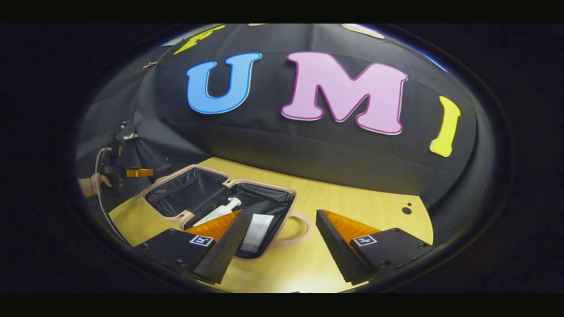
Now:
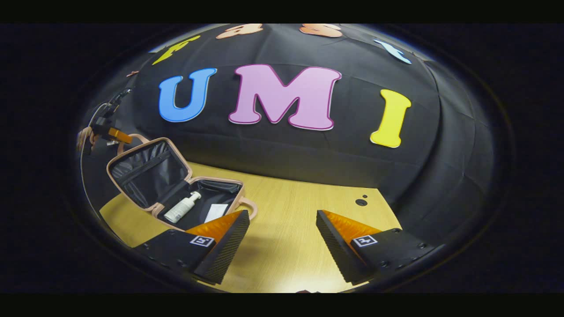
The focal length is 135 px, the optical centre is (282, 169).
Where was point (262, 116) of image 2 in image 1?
[325, 112]
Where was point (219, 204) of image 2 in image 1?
[263, 214]
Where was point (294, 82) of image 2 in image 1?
[362, 77]
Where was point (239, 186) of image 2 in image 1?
[290, 195]
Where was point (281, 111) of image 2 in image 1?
[349, 108]
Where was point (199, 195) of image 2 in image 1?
[238, 202]
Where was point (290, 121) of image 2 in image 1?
[357, 121]
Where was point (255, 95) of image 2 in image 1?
[317, 86]
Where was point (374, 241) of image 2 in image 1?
on the gripper
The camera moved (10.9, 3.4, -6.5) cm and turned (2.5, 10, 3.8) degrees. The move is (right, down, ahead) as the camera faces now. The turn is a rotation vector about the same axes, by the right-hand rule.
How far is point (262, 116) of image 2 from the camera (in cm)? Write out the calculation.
In image 1: (325, 112)
Lens distortion: too large to triangulate
Depth by eye: about 40.3 cm
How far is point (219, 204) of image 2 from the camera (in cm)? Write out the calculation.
In image 1: (263, 214)
Lens distortion: too large to triangulate
Depth by eye: about 40.0 cm
